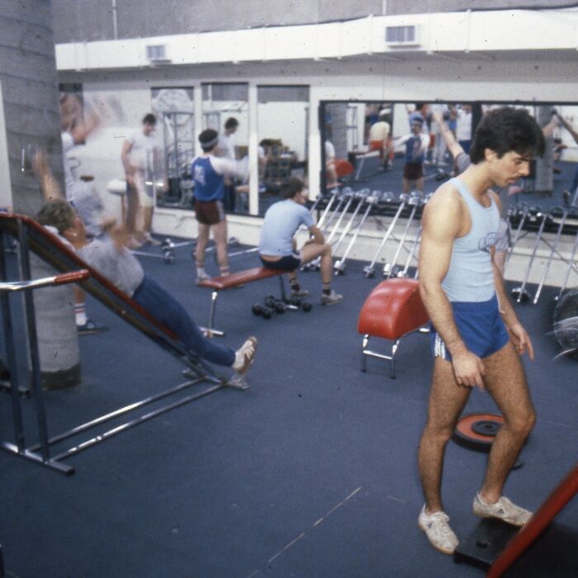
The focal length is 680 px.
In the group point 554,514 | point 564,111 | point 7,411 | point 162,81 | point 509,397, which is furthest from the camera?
point 162,81

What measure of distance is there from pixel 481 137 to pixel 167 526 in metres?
2.06

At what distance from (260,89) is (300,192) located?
10.9 feet

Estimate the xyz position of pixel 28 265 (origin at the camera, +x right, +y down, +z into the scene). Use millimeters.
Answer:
(-1307, -118, 3428)

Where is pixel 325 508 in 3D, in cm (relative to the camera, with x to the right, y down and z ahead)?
(17, 100, 311)

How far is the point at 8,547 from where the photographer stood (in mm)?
2850

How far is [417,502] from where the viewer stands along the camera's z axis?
3150 mm

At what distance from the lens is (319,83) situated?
829 centimetres

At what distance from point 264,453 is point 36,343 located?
1.29 meters

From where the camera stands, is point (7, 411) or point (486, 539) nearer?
point (486, 539)

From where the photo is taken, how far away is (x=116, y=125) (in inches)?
373

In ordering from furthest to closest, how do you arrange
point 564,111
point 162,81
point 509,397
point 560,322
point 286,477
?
point 162,81, point 564,111, point 560,322, point 286,477, point 509,397

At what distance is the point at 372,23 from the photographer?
22.7 ft

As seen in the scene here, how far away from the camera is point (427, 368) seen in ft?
16.2

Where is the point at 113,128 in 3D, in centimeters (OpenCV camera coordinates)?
(-238, -218, 928)

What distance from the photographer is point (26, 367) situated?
4973 millimetres

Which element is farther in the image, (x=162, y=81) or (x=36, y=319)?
(x=162, y=81)

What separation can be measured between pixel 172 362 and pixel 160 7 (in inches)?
240

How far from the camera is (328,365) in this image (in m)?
4.94

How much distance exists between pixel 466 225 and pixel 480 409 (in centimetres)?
211

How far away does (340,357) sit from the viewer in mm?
5102

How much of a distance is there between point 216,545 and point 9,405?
207 centimetres

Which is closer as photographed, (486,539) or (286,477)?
(486,539)
